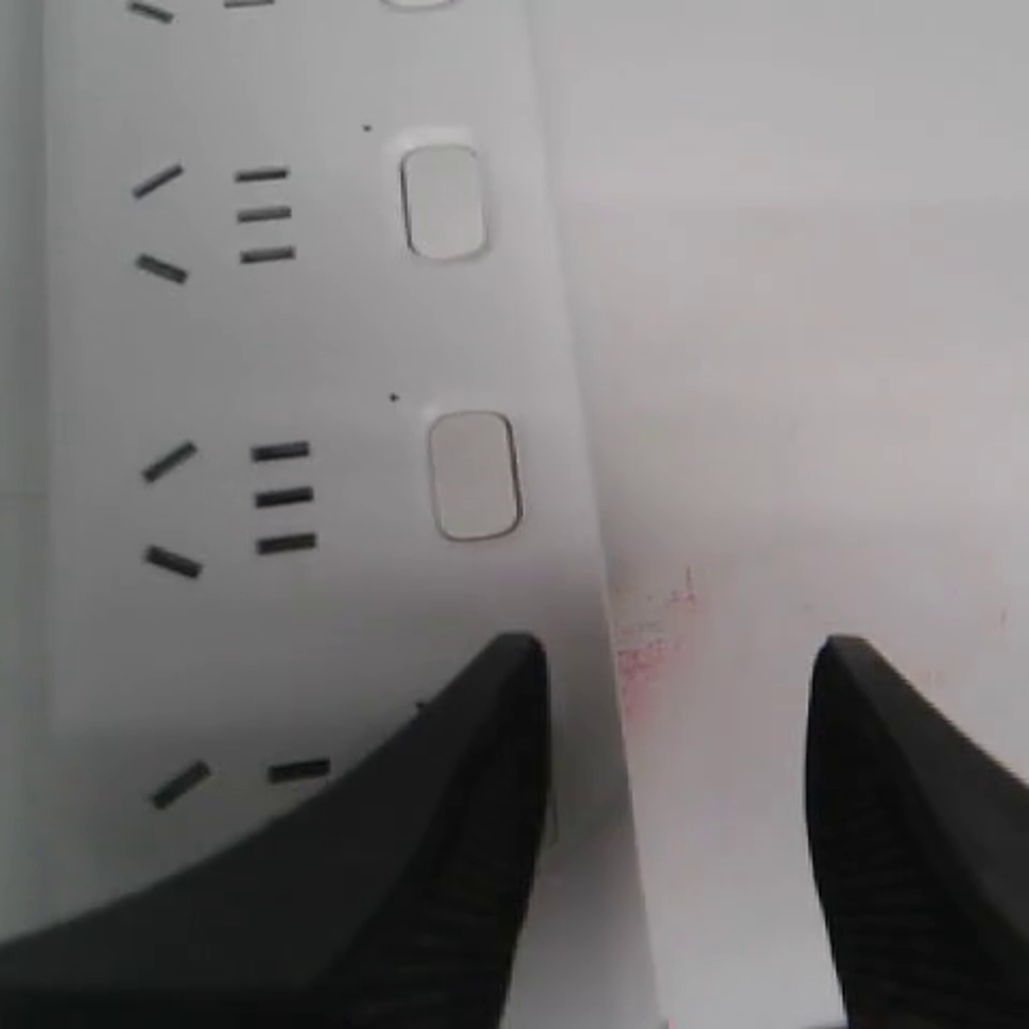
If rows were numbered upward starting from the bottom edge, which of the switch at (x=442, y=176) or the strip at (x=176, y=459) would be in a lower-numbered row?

the strip

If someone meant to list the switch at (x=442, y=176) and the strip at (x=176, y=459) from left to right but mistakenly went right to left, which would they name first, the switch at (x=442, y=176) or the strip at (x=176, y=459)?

the switch

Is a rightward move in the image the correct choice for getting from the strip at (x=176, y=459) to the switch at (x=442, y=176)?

yes

